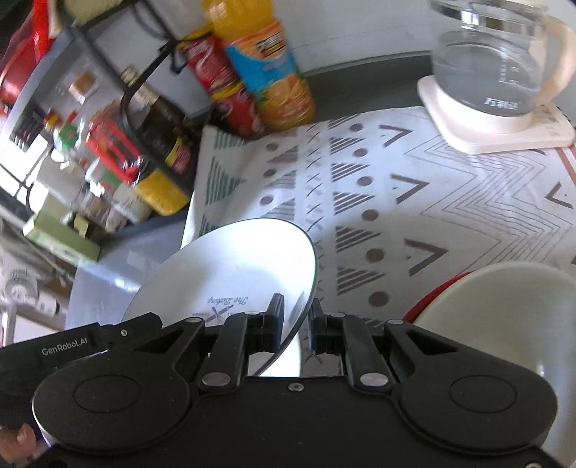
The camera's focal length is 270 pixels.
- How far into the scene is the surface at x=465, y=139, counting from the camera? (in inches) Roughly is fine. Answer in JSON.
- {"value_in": 10}
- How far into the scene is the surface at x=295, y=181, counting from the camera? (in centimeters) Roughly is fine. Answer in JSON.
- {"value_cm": 33}
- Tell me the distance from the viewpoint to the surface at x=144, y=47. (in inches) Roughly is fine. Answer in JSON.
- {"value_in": 12}
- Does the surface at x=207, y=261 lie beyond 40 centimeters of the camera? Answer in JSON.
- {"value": false}
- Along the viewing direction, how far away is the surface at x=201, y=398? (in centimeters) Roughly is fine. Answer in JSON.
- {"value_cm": 5}
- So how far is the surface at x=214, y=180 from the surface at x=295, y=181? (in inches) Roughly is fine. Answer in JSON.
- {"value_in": 4}
